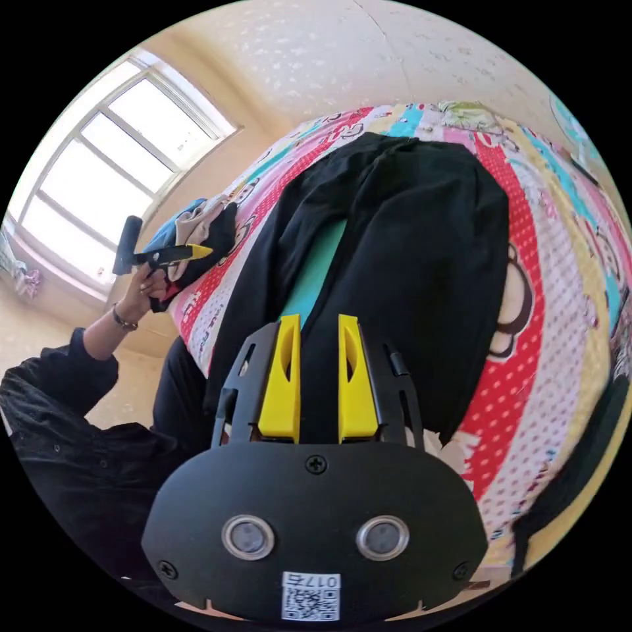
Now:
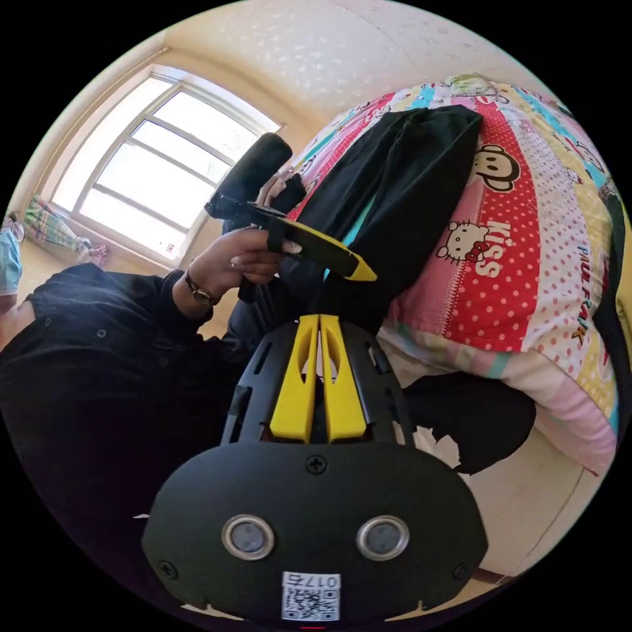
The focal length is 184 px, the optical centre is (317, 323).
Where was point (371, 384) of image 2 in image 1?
on the gripper
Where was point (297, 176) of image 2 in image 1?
[234, 205]
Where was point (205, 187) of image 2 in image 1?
[142, 198]
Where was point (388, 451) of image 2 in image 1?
on the gripper
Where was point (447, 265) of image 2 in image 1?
hidden
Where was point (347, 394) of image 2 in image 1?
moved
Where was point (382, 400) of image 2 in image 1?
on the gripper
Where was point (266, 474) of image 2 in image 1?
on the gripper
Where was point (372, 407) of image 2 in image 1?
on the gripper
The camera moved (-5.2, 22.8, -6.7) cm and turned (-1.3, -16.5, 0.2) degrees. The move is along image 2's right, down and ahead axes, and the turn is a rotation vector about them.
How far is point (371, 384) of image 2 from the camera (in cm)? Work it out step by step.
In image 1: it moves with the camera, so can't triangulate
Depth ≈ 7.4 cm
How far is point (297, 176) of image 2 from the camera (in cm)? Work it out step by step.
In image 1: (234, 205)
Lens distortion: too large to triangulate
Depth ≈ 67.3 cm
